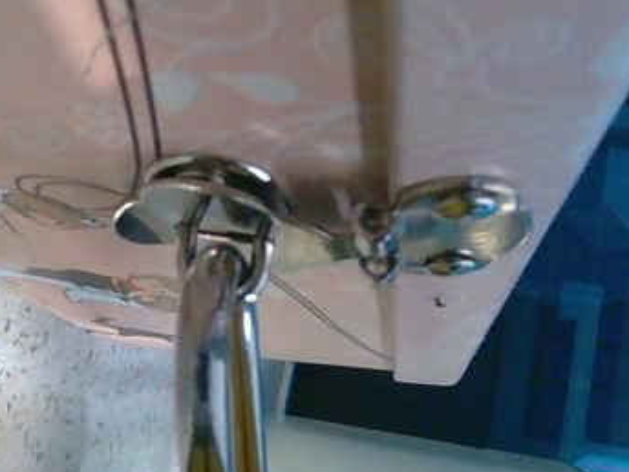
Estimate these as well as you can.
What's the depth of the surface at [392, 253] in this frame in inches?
3.2
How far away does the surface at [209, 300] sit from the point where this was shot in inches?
2.5
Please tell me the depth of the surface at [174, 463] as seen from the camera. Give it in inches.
11.8
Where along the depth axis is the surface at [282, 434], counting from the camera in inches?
16.3
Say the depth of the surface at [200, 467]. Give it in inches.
2.4
